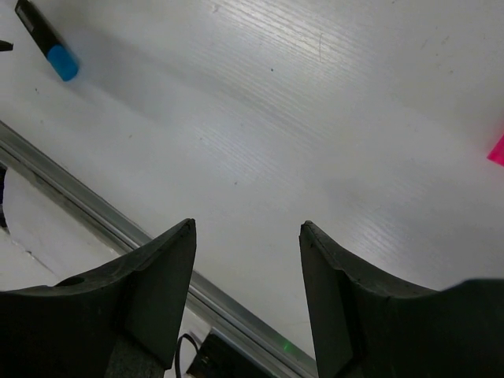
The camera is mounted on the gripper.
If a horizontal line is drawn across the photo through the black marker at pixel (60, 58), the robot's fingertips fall below it.
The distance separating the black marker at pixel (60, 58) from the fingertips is 0.352 m.
